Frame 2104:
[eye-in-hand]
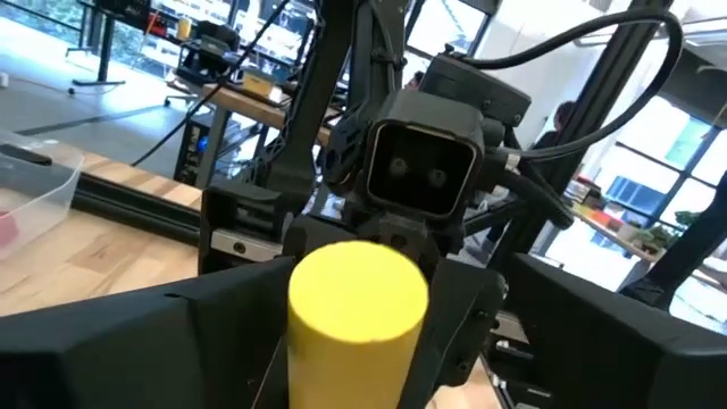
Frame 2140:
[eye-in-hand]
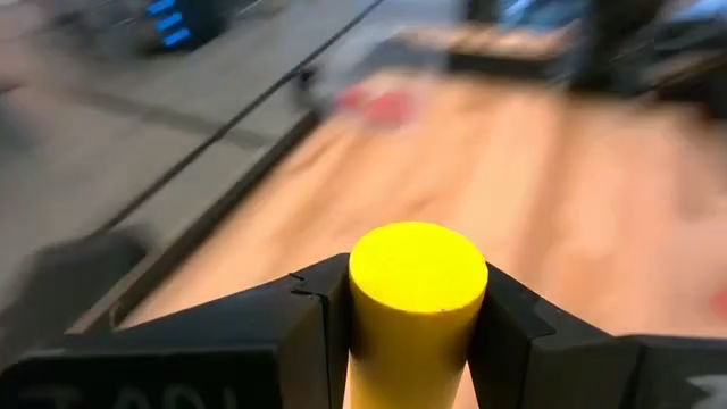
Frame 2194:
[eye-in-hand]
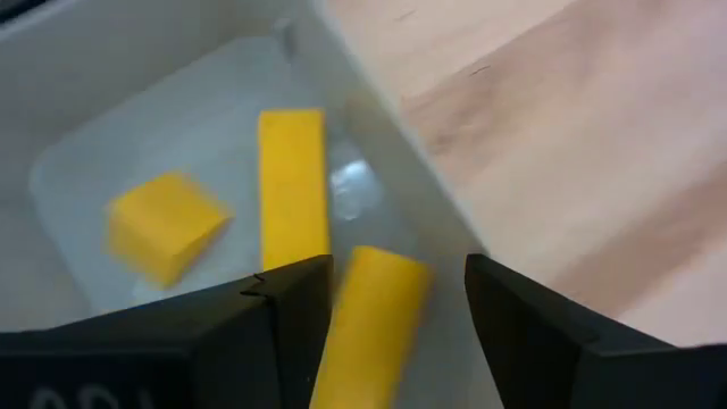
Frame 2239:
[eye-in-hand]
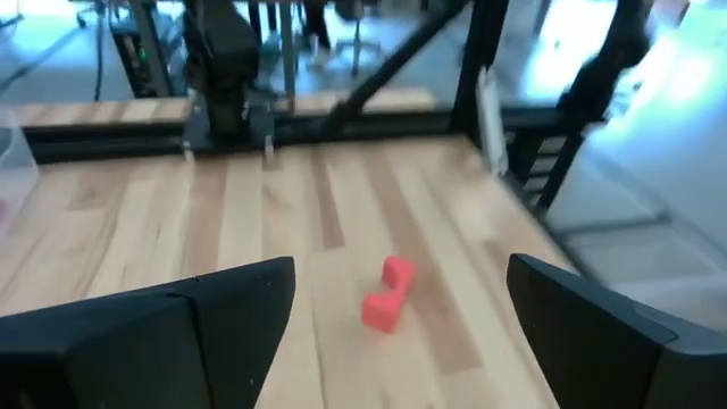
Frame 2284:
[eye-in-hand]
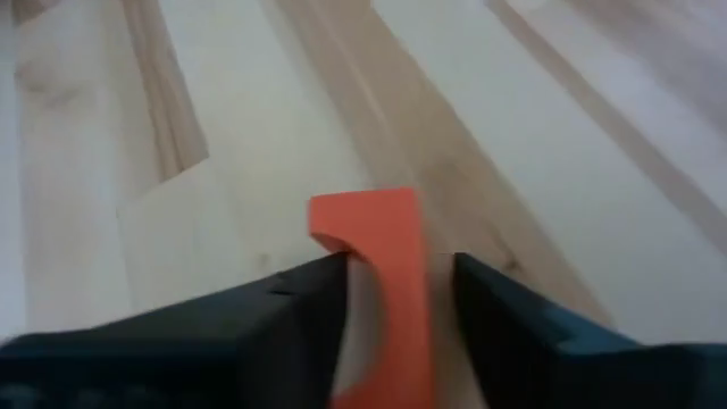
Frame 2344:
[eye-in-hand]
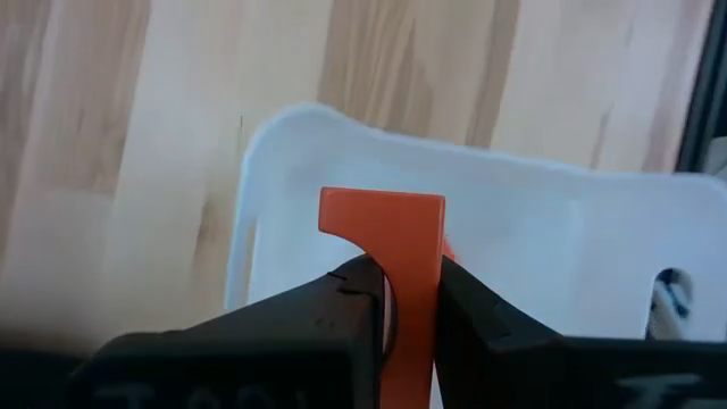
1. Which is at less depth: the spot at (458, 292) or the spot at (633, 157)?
spot at (458, 292)
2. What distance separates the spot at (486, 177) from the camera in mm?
221
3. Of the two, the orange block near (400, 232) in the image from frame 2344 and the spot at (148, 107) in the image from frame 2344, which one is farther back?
spot at (148, 107) in the image from frame 2344
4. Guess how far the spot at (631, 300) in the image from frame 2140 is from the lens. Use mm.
322
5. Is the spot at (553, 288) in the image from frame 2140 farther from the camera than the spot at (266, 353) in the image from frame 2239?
Yep
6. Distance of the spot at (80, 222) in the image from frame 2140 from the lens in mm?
1731
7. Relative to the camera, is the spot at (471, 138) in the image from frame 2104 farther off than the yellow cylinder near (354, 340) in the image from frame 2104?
Yep
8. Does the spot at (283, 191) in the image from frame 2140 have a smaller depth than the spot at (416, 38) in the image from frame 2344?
Nope
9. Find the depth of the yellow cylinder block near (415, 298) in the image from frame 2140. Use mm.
77
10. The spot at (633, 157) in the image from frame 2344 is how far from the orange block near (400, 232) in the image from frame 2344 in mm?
230
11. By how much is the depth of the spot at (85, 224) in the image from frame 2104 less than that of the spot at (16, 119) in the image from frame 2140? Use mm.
2065
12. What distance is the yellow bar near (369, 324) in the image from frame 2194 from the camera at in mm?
119
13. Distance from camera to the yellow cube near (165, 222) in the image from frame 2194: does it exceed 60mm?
Yep
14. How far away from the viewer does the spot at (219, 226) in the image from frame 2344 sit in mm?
197
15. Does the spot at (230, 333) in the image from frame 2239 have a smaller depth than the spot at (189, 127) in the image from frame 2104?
Yep
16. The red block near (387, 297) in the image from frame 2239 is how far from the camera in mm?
316
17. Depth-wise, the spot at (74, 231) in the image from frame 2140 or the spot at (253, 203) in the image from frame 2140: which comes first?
spot at (253, 203) in the image from frame 2140
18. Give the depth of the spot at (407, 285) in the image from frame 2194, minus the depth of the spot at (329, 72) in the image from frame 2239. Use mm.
-2800
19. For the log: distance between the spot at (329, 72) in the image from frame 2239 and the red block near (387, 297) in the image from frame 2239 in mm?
2869
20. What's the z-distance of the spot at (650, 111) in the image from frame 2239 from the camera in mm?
2934
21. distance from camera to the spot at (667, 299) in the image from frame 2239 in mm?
1477
